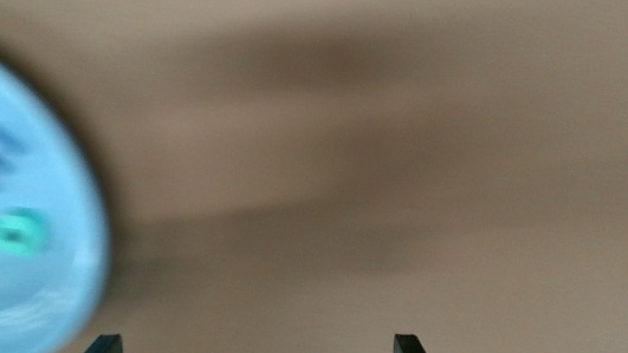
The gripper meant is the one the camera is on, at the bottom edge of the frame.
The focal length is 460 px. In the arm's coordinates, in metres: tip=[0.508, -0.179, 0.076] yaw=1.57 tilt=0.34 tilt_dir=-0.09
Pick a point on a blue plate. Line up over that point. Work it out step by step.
Blue plate: pixel (7, 228)
Spot straight below the gripper: (273, 222)
Gap right in the picture ≈ -0.137 m
Gap up in the picture ≈ 0.002 m
Picture right, in the arm's axes = (cos(yaw), sin(yaw)) = (cos(1.57), sin(1.57)) = (0.001, 1.000)
Picture up, in the arm's axes = (-sin(yaw), cos(yaw)) = (-1.000, 0.001)
Move = gap right × picture right + gap up × picture up = -0.137 × (0.001, 1.000) + 0.002 × (-1.000, 0.001) = (-0.002, -0.137) m
Target = tip + move = (0.508, -0.179) + (-0.002, -0.137) = (0.506, -0.316) m
Distance to move = √((-0.002)² + (-0.137)²) = 0.137 m
Already lined up (within 0.02 m)? 0.137 ≥ 0.02, so no
